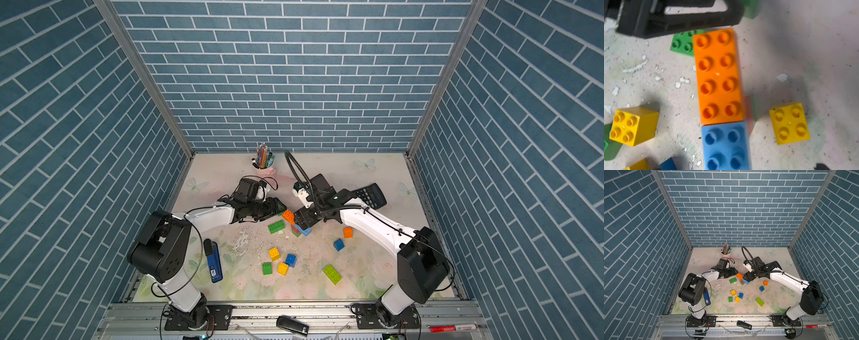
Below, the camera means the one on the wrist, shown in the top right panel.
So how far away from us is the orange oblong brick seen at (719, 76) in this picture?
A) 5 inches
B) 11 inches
A
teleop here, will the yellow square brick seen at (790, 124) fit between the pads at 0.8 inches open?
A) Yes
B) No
B
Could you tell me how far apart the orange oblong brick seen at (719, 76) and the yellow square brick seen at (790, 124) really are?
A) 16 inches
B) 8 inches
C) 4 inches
C
